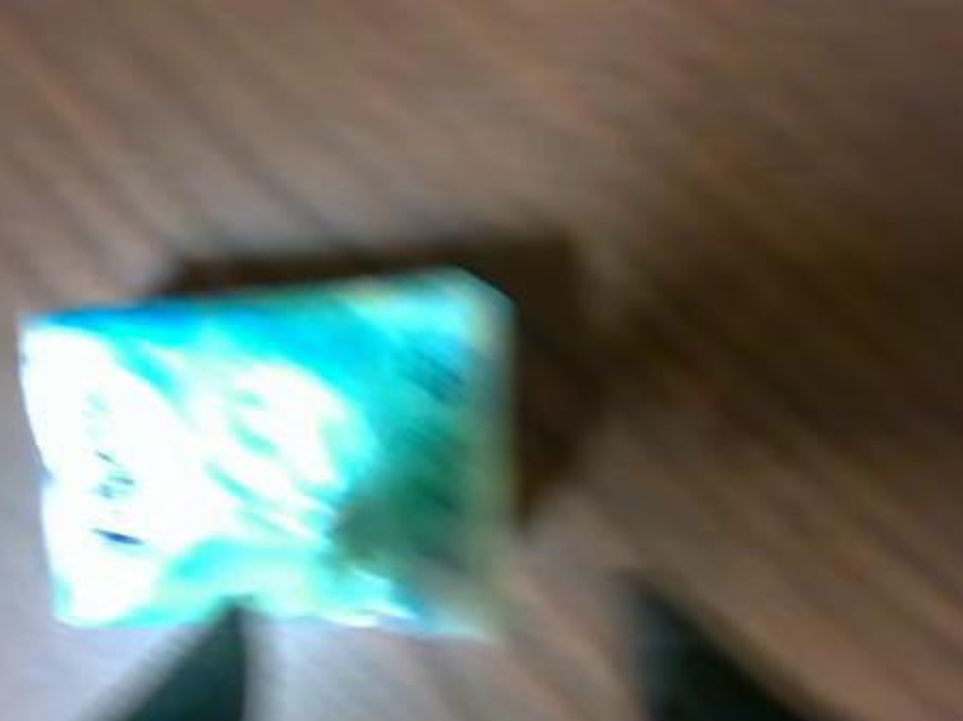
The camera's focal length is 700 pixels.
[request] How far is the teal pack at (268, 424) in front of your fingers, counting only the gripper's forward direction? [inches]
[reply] I'd say 0.7 in.
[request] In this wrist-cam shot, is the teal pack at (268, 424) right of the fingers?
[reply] No.
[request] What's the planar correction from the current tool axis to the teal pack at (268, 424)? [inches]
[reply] Move 0.9 in left and 0.9 in up.
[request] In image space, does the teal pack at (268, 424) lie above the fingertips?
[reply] Yes.
